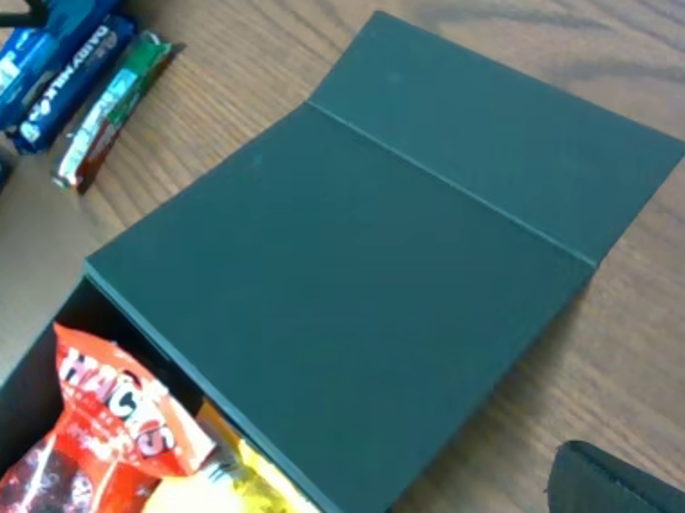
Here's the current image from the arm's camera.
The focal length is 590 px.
gripper moves left: farther from the dark lid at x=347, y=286? Answer yes or no.
yes
in this photo, which way does the packet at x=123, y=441 have to slide to end up at the dark lid: right or left?
right
is the dark lid down or up from the packet in the photo? one word answer
up
Would the gripper fingertips overshoot the dark lid given a forward move of 0.37 m? Answer yes or no.
yes
